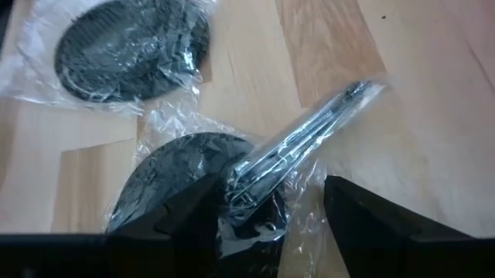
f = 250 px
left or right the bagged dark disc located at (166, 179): Left.
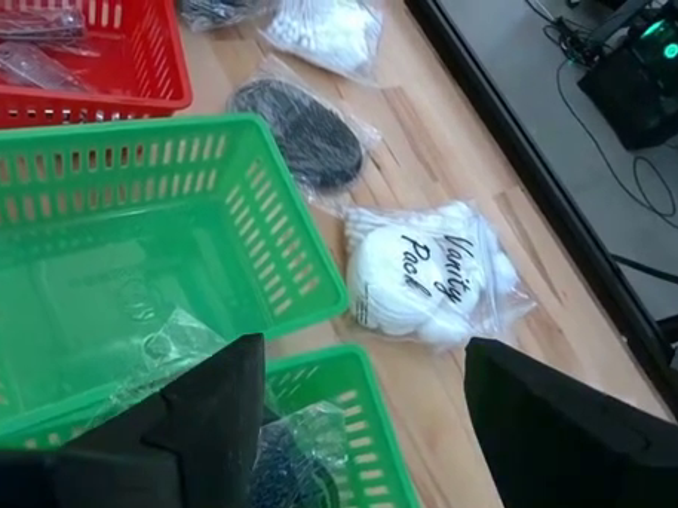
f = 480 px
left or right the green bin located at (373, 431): Right.
